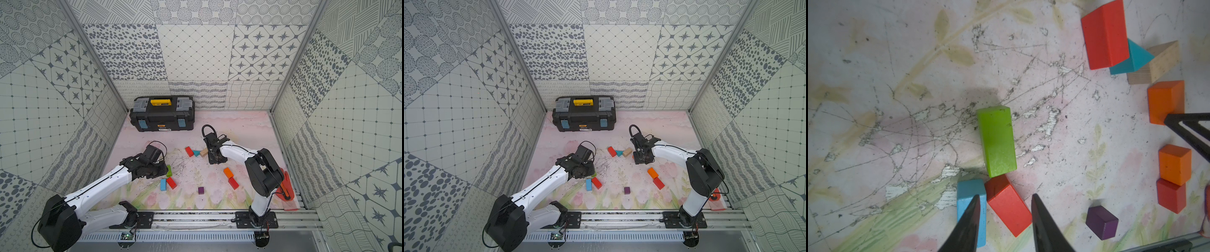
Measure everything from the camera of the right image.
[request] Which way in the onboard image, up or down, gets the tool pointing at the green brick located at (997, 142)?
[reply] Up
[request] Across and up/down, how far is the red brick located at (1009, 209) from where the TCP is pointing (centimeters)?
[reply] Right 0.3 cm, down 5.6 cm
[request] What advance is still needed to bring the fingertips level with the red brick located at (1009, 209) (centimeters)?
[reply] About 3.4 cm
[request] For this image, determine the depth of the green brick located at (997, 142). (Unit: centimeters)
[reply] About 13.4 cm
